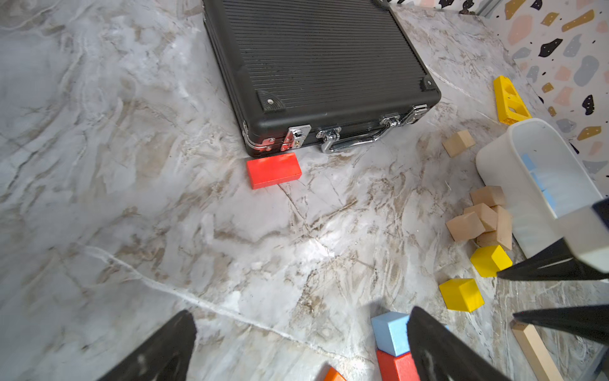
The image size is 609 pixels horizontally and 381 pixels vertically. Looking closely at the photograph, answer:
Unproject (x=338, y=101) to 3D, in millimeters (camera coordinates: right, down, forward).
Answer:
(43, -105, 249)

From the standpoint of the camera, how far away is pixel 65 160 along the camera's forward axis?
0.203 m

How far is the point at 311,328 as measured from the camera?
222 mm

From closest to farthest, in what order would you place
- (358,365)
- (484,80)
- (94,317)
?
(94,317), (358,365), (484,80)

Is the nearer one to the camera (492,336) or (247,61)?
(247,61)

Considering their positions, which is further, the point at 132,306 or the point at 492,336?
the point at 492,336

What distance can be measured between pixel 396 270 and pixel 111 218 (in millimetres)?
316

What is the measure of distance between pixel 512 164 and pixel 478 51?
0.392m

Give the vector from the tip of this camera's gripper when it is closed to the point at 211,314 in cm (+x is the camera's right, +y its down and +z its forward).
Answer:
(-8.4, 5.1, 10.5)

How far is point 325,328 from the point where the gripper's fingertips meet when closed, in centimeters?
15.5

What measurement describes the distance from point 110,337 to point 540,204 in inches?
20.81

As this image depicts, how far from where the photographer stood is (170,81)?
26.1 centimetres

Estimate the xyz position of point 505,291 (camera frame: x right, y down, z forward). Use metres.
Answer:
(0.303, 0.130, 0.317)

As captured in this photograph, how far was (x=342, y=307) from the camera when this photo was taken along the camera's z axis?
0.238 metres

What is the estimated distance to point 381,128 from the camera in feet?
1.024

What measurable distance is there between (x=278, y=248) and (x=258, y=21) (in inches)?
9.78

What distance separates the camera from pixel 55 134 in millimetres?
208

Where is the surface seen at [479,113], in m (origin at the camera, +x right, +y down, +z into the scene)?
(0.377, -0.167, 0.452)

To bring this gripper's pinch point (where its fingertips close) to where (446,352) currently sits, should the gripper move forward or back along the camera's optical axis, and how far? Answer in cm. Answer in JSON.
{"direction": "back", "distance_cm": 2.5}

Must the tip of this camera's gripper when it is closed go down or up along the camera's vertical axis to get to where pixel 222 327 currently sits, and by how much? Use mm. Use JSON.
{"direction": "down", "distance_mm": 62}

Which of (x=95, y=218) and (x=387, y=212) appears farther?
(x=387, y=212)

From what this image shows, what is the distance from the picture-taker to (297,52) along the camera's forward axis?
25.4 centimetres

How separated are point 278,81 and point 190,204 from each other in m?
0.154

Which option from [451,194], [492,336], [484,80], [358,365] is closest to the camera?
[358,365]

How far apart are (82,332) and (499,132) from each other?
69.6 centimetres

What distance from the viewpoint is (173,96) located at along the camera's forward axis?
256 mm

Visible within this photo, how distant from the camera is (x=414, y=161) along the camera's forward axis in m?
0.346
